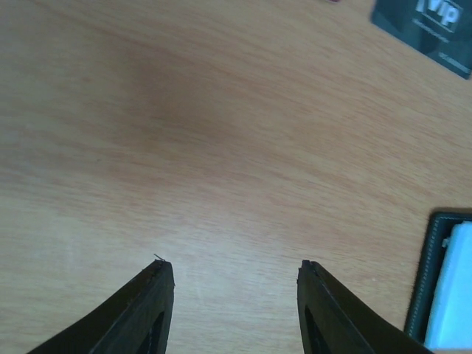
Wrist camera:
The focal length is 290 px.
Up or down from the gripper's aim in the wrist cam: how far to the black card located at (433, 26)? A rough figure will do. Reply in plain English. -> The up/down move of the end effector in its own frame that lines it up with the black card located at (433, 26) is 8 centimeters up.
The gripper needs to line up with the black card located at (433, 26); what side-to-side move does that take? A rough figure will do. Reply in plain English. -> The side-to-side move that centers the gripper on the black card located at (433, 26) is 12 centimeters right.
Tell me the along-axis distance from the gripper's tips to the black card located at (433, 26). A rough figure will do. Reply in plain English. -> The gripper's remaining advance to be level with the black card located at (433, 26) is 12 centimeters.
